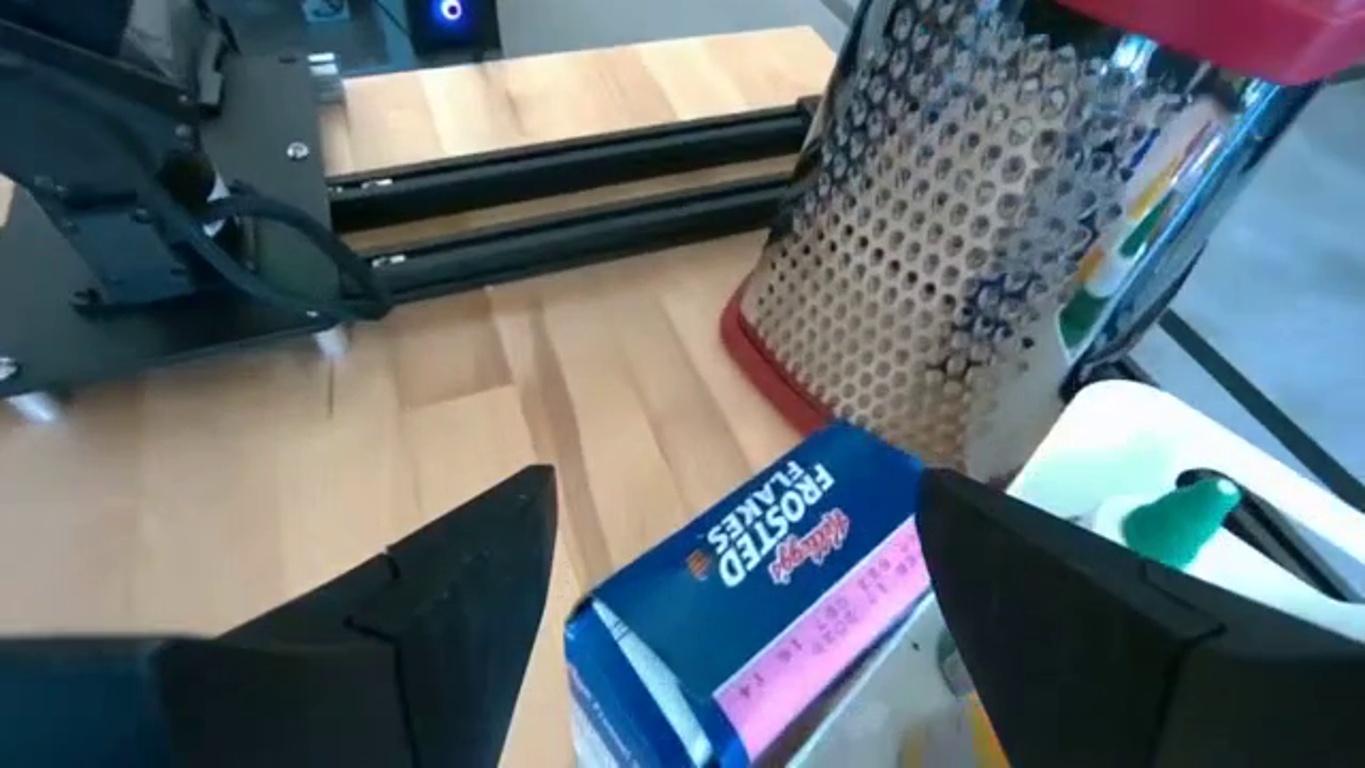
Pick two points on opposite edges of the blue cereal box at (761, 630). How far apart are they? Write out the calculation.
Physical size ≈ 3.8 cm
Edge pixels: (688, 525), (811, 701)
Size in pixels = √((811 - 688)² + (701 - 525)²) = 215 px
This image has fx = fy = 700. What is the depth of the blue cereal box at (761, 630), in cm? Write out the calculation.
Depth = focal length × physical size / size in pixels = 700 × 3.8 / 215 = 12.4 cm
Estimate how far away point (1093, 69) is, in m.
0.171
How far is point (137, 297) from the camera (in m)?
0.271
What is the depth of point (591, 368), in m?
0.305
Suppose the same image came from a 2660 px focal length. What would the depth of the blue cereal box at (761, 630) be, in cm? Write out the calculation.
Depth = focal length × physical size / size in pixels = 2660 × 3.8 / 215 = 47.0 cm
